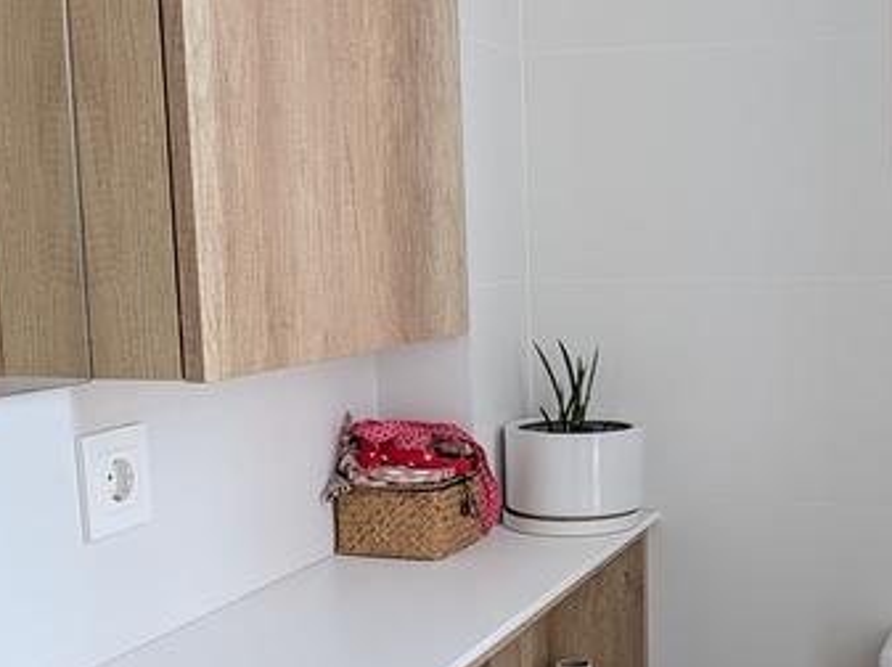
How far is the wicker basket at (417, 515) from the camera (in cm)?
176.6
